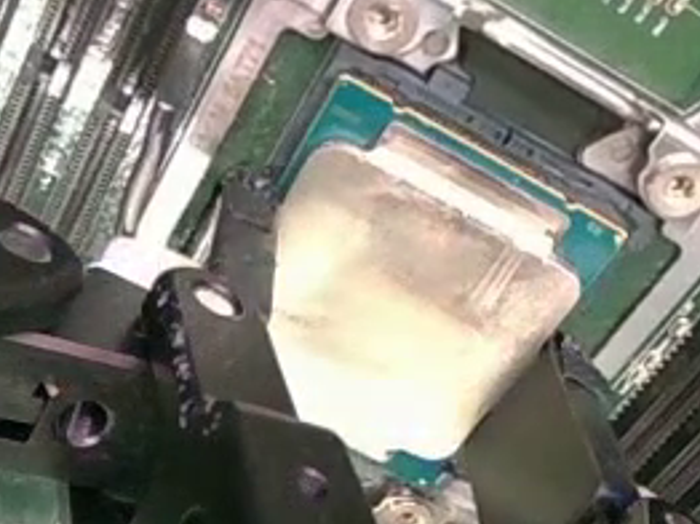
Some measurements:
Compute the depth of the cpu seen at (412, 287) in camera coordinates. roughly 14.4 cm
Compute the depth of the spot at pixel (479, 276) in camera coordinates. roughly 14.3 cm
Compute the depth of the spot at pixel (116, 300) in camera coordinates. roughly 11.5 cm
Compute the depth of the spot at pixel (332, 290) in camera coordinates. roughly 14.4 cm
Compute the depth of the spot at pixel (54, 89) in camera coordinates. roughly 14.3 cm
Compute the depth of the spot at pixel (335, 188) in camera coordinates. roughly 13.8 cm
